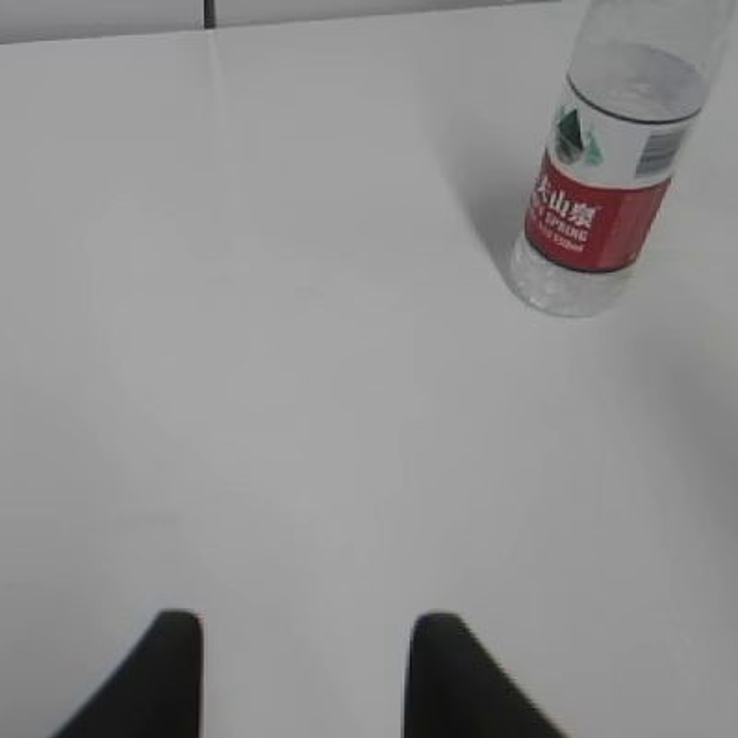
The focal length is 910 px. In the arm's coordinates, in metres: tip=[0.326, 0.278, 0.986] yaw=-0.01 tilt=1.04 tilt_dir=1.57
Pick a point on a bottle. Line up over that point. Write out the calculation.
Bottle: pixel (609, 182)
Where the gripper would land: below the picture
Offset right in the picture ~ 0.133 m
Offset up in the picture ~ 0.289 m
Picture right, in the arm's axes = (cos(yaw), sin(yaw)) = (cos(-0.01), sin(-0.01)) = (1.000, -0.010)
Picture up, in the arm's axes = (-sin(yaw), cos(yaw)) = (0.010, 1.000)
Move = offset right * picture right + offset up * picture up = 0.133 * (1.000, -0.010) + 0.289 * (0.010, 1.000) = (0.136, 0.288) m
Goal = tip + move = (0.326, 0.278) + (0.136, 0.288) = (0.462, 0.566) m
Distance to move = sqrt(0.136**2 + 0.288**2) = 0.318 m
Lined up to begin with (within 0.02 m)? 0.318 >= 0.02, so no
